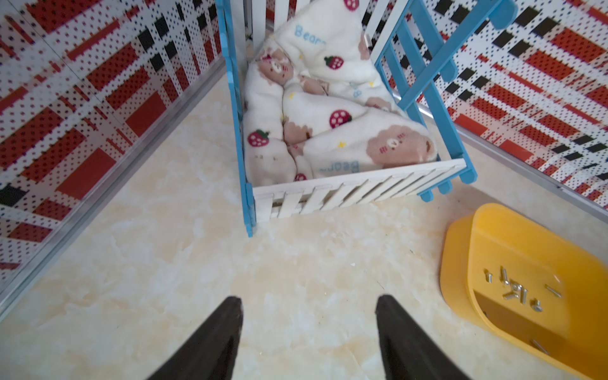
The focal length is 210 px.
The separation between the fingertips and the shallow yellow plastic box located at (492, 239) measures 41.1 centimetres.
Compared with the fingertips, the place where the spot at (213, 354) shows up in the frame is lower.
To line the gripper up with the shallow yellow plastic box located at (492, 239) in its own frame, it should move 31.3 centimetres to the right and 14.8 centimetres down.
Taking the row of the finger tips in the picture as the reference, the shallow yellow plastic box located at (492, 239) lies above it.
